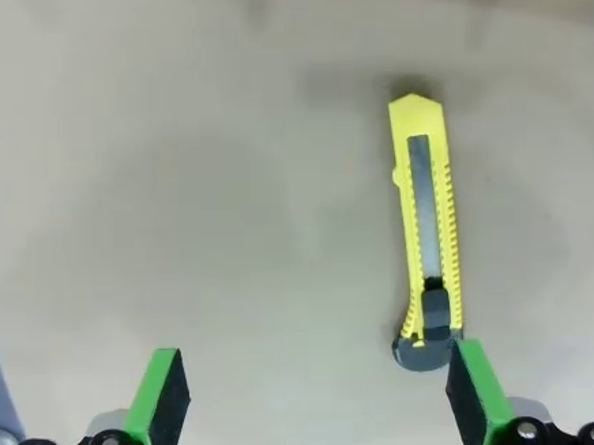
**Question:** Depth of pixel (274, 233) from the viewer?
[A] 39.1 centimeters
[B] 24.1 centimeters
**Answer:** B

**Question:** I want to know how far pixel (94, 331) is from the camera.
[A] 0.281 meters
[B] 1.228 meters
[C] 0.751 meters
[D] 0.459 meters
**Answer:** A

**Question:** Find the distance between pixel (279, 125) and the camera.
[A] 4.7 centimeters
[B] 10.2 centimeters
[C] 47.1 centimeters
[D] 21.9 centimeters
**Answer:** D

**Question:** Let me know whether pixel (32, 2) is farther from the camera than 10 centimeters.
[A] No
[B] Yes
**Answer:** B

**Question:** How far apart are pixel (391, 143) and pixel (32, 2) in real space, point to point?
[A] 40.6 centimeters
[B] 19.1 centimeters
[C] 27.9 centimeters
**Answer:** B

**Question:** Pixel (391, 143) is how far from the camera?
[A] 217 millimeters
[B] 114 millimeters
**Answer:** A

